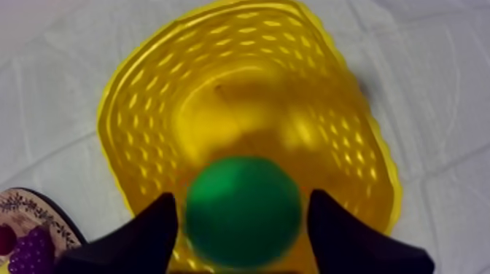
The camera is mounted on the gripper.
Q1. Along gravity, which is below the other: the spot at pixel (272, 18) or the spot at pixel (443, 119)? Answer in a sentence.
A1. The one that's lower is the spot at pixel (443, 119).

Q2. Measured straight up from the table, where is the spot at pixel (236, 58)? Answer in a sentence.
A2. Measured up from the table, the spot at pixel (236, 58) is at 18 mm.

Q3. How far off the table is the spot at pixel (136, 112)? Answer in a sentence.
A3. Measured up from the table, the spot at pixel (136, 112) is at 64 mm.

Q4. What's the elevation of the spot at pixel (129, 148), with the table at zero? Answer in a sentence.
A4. The spot at pixel (129, 148) is 79 mm above the table.

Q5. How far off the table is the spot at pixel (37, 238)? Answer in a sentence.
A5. The spot at pixel (37, 238) is 32 mm above the table.

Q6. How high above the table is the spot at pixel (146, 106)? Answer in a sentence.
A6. The spot at pixel (146, 106) is 53 mm above the table.

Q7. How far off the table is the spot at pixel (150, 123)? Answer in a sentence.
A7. The spot at pixel (150, 123) is 46 mm above the table.

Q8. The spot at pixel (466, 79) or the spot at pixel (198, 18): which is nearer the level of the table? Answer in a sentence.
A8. Of the spot at pixel (466, 79) and the spot at pixel (198, 18), the spot at pixel (466, 79) is lower.

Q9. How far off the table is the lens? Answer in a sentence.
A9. The lens's height over the table is 278 mm.

